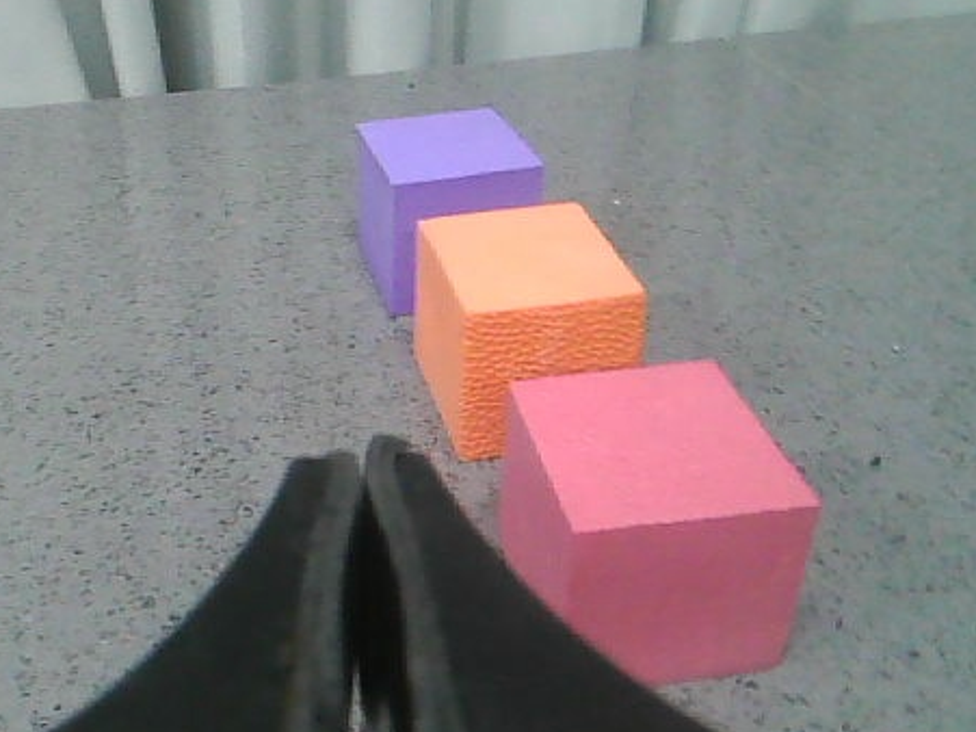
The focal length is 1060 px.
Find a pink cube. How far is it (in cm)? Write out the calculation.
Pixel: (654, 516)
Opposite edges: (643, 369), (678, 681)
Apparent size = sqrt((678 - 643)^2 + (681 - 369)^2) = 314 px
True size ≈ 8.0 cm
Distance = focal length * true size / apparent size = 1060 * 8.0 / 314 = 27.0 cm
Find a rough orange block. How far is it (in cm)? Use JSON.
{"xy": [524, 293], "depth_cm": 32.9}
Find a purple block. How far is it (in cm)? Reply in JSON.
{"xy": [453, 163], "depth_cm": 41.0}
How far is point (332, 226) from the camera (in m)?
0.49
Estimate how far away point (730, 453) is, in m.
0.26
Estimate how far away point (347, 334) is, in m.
0.42
